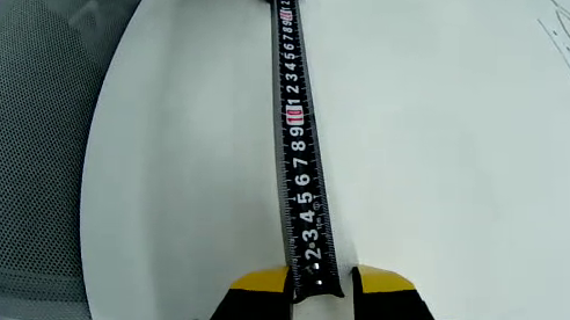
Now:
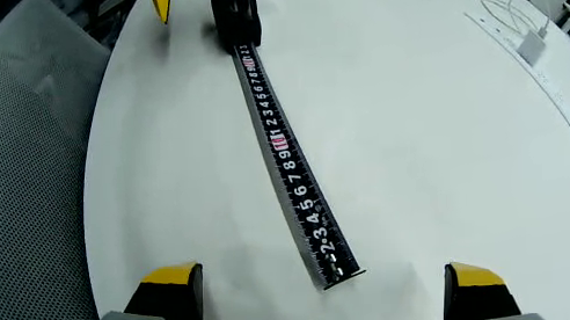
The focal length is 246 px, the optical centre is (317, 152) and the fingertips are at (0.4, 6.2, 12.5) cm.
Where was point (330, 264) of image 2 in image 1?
[308, 275]
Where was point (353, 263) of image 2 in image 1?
[335, 280]
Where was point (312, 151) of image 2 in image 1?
[331, 131]
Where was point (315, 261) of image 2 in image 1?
[295, 266]
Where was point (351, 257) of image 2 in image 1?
[335, 273]
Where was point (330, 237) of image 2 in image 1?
[320, 243]
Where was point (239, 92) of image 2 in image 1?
[268, 45]
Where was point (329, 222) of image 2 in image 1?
[323, 225]
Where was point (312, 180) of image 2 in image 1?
[318, 170]
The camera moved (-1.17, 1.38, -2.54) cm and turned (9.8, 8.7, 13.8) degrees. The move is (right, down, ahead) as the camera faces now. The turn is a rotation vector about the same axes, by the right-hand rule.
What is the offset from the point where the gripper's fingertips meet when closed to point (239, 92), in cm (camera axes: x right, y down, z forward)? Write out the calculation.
Match in image 1: (268, 45)
Lens distortion: small
Corrected for the turn = (268, 45) rotated by (-9.8, -8.7, -13.8) degrees = (212, 107)
Shift in x = 212 − 239 = -27 px
Pixels from centre = 212 − 317 = -105 px
Depth = (focal length × move right − pixels from centre × move ahead) ÷ shift = (246 × (-1.17) − (-105) × (-2.54)) ÷ (-27) = (-287.82 − 266.7) ÷ (-27) = -554.52 ÷ (-27) = 20.5 cm
Right of the camera ≈ -6.9 cm
Down from the camera ≈ -5.3 cm
From the fingertips = (right, down, depth) − fingertips = (-6.9, -5.3, 20.5) − (0.4, 6.2, 12.5) = (-7.3, -11.5, 8.0) cm
Between the fingers? no
